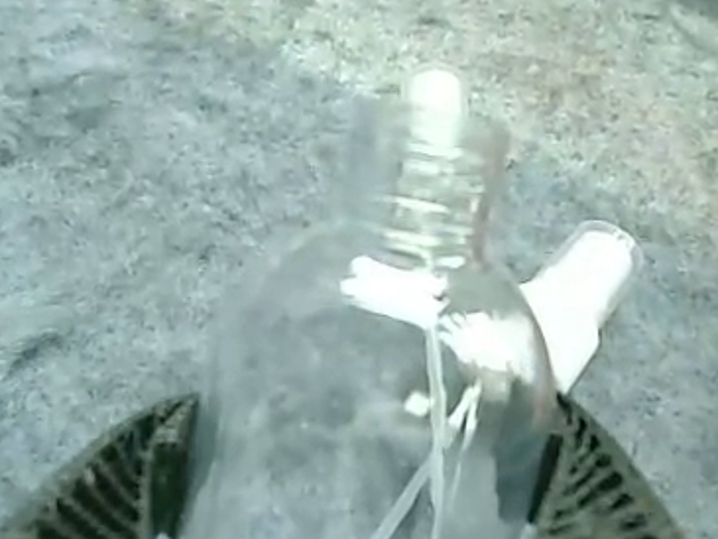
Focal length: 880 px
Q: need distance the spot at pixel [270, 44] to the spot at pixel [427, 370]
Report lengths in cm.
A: roughly 15.9 centimeters
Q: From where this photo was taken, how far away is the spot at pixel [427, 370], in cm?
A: roughly 10.4 centimeters
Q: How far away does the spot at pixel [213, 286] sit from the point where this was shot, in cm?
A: roughly 20.0 centimeters
